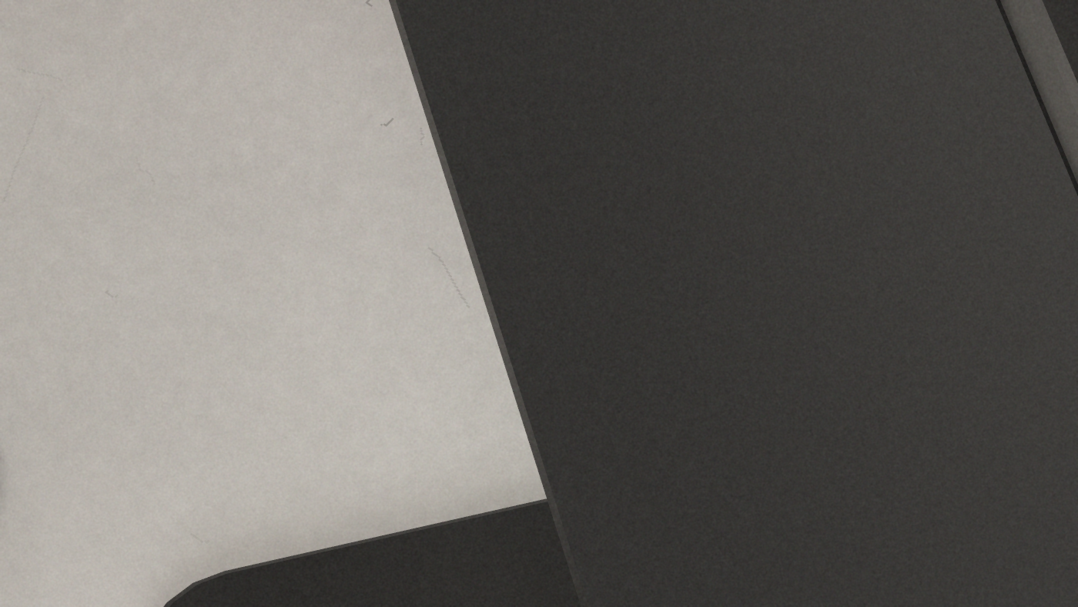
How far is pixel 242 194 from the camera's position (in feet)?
3.380

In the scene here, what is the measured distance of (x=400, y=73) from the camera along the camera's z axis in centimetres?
105.2

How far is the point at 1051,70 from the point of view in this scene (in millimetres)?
423

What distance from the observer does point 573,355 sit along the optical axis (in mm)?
748

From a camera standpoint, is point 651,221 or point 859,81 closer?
point 859,81

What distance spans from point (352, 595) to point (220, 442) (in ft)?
0.195

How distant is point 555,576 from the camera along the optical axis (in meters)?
0.958

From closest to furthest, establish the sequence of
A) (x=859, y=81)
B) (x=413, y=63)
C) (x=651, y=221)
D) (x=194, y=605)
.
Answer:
(x=859, y=81) → (x=651, y=221) → (x=413, y=63) → (x=194, y=605)

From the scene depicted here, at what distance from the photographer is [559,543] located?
96.3 centimetres

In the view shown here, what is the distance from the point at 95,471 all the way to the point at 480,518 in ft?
0.312

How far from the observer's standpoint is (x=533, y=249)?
0.766 meters

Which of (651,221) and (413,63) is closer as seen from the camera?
(651,221)

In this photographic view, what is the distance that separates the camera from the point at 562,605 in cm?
95.4

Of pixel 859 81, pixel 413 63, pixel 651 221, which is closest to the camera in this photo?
pixel 859 81

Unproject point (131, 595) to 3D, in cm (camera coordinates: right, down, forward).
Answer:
(-9.6, 6.9, 96.5)

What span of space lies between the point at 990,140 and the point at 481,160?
362 mm

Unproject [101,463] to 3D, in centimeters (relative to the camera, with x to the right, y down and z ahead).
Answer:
(-10.6, 3.9, 98.5)

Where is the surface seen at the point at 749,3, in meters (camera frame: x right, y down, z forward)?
(0.028, -0.040, 0.549)

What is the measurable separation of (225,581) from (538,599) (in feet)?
0.241

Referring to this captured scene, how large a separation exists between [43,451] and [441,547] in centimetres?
10.2

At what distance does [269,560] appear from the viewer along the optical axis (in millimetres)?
971

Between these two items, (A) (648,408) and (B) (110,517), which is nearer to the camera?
(A) (648,408)

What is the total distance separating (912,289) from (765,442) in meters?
0.106
